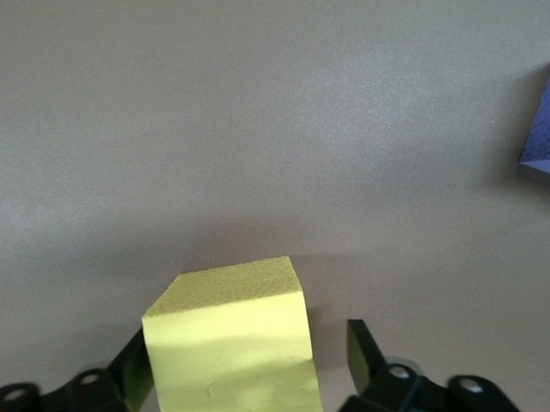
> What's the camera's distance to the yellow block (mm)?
Approximately 120 mm.
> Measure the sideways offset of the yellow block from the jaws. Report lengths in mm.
Left 8 mm.
